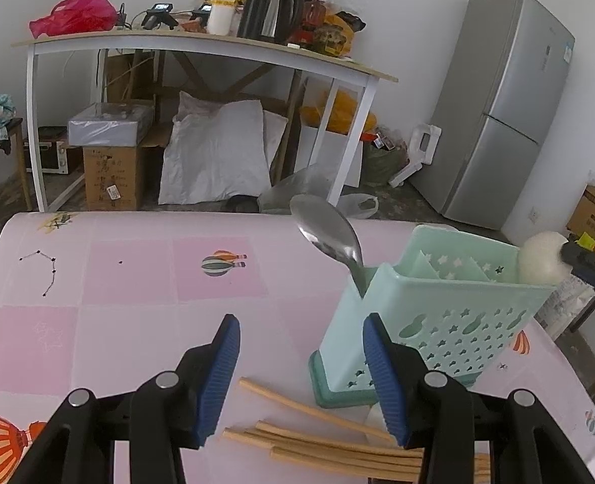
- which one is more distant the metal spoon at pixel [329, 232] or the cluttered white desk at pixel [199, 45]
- the cluttered white desk
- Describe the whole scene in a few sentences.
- A mint-coloured utensil holder with a metal spoon in it stands on a pink and white patterned tabletop, with several thin wooden sticks lying nearby. Black and blue gripper fingers reach in from the bottom of the view. Behind the table are a cluttered desk with boxes and bags beneath it and a grey fridge.
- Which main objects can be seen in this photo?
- Spoon, utensil holder, wooden sticks, tables, fridge, cardboard boxes, bags, gripper fingers
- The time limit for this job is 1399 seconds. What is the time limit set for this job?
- The time limit is 1399 seconds.
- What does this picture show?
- It shows gripper fingers over a patterned table holding a pale green utensil holder with a spoon in it, in a cluttered room.
